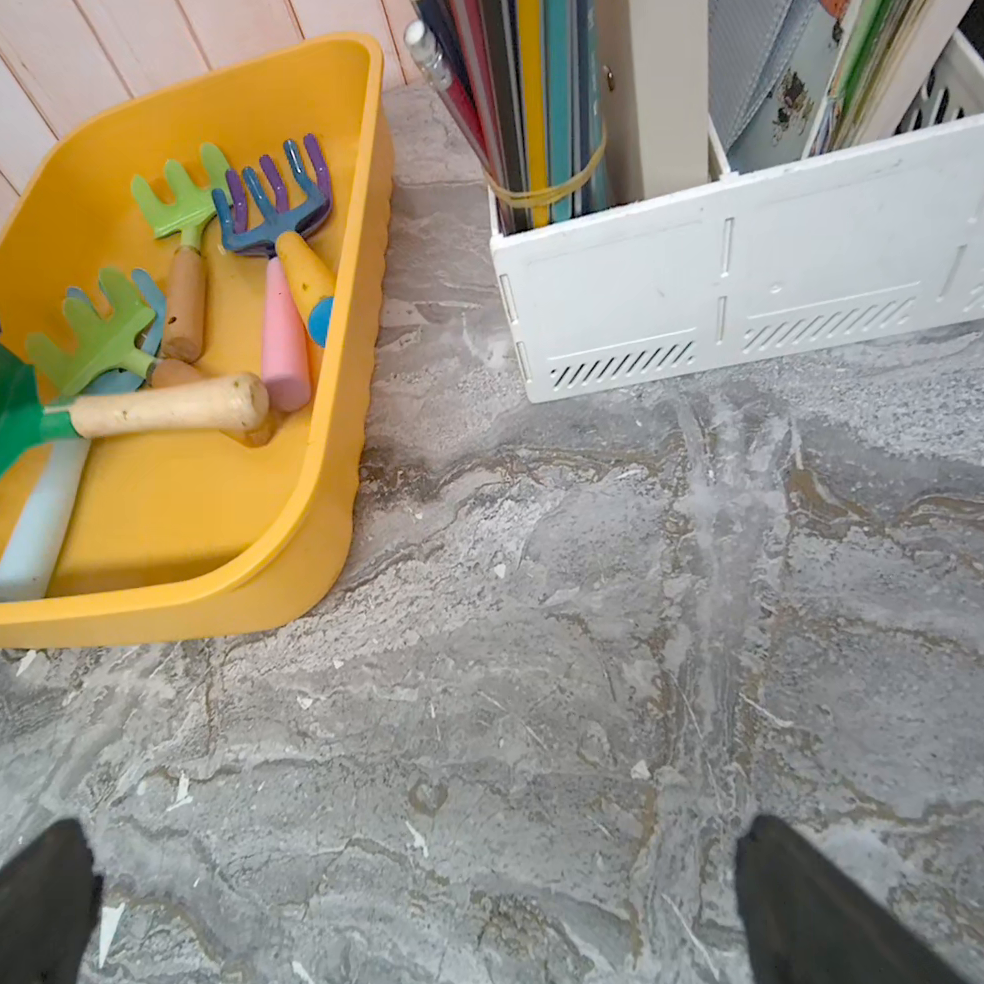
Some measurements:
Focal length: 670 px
[INFO] the pink handle ahead of fingertips along the gripper's axis (mm): 288
[INFO] the pink handle L-R distance from jaws (mm): left 77
